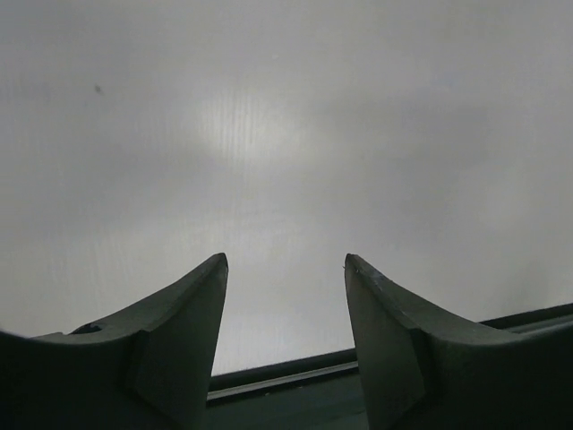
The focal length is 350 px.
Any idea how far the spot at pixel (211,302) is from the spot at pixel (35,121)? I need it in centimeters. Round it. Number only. 21
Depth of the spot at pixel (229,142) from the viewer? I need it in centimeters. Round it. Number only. 29
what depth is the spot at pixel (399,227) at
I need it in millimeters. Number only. 381
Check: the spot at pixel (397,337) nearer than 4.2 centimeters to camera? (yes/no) no
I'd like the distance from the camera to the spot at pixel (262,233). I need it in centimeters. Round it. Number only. 33
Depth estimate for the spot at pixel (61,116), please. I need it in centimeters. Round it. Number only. 24
